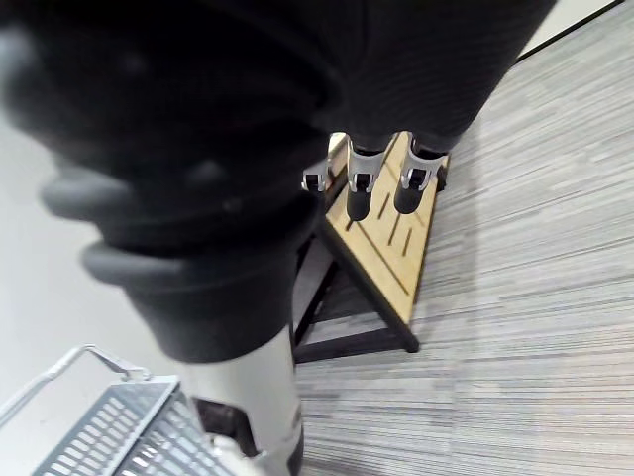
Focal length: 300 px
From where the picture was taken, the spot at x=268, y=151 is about 2.5 inches away.
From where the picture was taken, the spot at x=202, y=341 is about 3.7 inches away.
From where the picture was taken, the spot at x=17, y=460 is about 25.4 inches away.
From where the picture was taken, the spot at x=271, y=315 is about 3.9 inches away.
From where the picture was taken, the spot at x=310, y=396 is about 40.1 inches away.
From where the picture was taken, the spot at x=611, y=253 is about 27.6 inches away.
